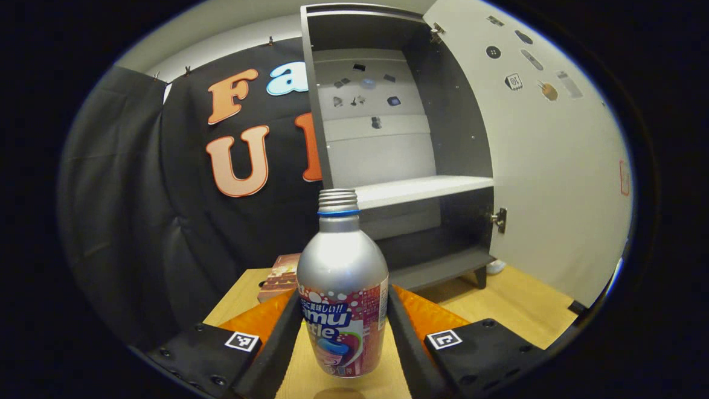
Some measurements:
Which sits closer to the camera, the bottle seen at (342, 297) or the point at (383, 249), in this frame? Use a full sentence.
Looking at the bottle seen at (342, 297) and the point at (383, 249), what sits nearer the lens is the bottle seen at (342, 297).
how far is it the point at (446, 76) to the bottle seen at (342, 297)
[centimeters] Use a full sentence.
The distance from the point at (446, 76) to the bottle seen at (342, 297) is 62 cm.
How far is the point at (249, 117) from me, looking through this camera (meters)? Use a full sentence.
The estimated depth of the point at (249, 117) from the camera is 0.69 m.
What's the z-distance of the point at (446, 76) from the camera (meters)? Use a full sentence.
In this image, the depth of the point at (446, 76) is roughly 0.41 m.
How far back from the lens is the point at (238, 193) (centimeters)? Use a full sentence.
Along the camera's viewing axis, the point at (238, 193) is 72 cm out.
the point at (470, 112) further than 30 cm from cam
yes
